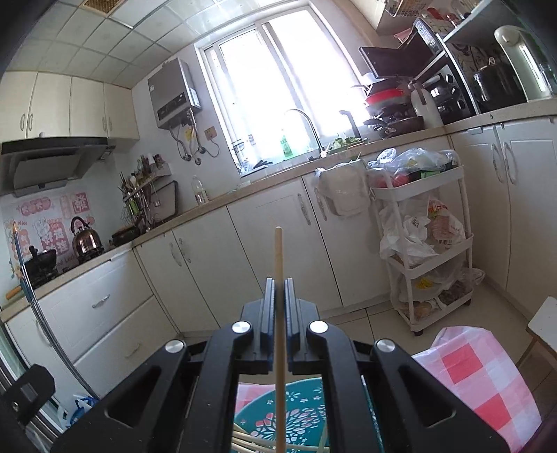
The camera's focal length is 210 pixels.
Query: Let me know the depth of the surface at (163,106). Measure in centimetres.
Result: The depth is 124.5 cm.
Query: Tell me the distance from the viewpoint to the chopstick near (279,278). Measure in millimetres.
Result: 122 mm from the camera.
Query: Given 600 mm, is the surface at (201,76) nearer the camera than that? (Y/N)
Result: N
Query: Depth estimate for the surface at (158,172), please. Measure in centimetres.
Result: Looks like 144.7 cm.
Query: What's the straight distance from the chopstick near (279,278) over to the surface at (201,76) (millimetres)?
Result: 1868 mm or so.
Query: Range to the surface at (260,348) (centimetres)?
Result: Roughly 7.4 cm from the viewpoint.
